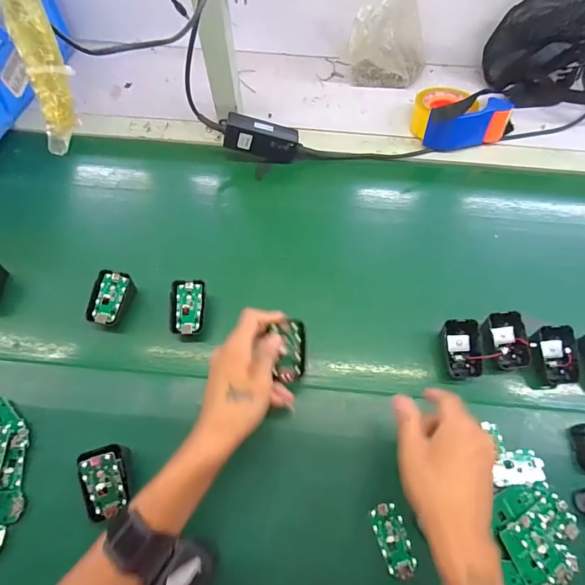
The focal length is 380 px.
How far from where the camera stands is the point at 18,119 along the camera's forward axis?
675 mm

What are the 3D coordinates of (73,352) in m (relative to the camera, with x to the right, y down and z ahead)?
(-0.278, 0.076, 0.495)

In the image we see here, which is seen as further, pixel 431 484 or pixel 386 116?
pixel 386 116

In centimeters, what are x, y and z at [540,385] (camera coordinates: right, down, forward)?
(30.9, 11.5, 45.9)

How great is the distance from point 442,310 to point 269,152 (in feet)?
1.378

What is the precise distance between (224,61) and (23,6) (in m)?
0.430

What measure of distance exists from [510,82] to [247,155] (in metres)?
0.539

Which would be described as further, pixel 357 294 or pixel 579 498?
pixel 357 294

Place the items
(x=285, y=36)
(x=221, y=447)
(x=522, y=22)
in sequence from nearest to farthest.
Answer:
(x=221, y=447) < (x=522, y=22) < (x=285, y=36)

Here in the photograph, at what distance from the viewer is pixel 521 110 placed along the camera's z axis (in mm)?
705

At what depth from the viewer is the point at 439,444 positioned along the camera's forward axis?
32.0 centimetres

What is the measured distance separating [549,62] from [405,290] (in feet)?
1.797

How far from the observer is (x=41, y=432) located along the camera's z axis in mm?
441

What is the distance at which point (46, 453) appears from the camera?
434 millimetres

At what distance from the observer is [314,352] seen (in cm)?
72.9

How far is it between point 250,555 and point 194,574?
0.129 m

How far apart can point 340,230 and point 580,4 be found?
532mm

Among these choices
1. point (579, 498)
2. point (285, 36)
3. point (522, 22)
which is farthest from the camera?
point (285, 36)

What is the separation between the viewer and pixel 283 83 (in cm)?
72.6

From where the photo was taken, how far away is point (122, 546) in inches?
12.27

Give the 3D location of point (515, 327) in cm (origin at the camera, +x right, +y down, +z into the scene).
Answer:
(28.2, 4.4, 46.4)

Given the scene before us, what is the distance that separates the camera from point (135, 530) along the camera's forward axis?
31.5cm

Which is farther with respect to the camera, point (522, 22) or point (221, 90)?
point (522, 22)
